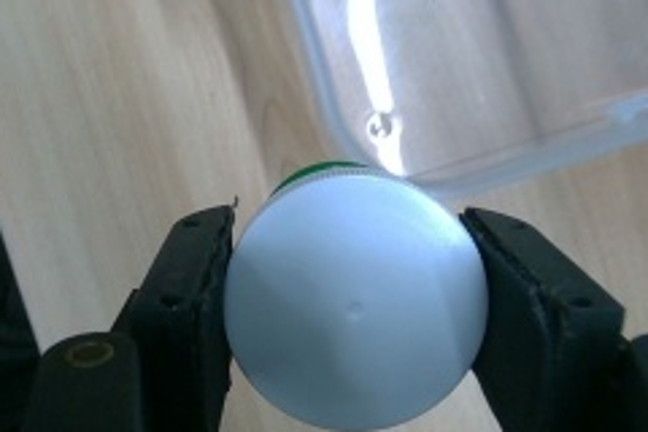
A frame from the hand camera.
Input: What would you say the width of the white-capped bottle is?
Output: about 39 millimeters
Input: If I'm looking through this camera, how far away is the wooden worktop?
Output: about 268 millimeters
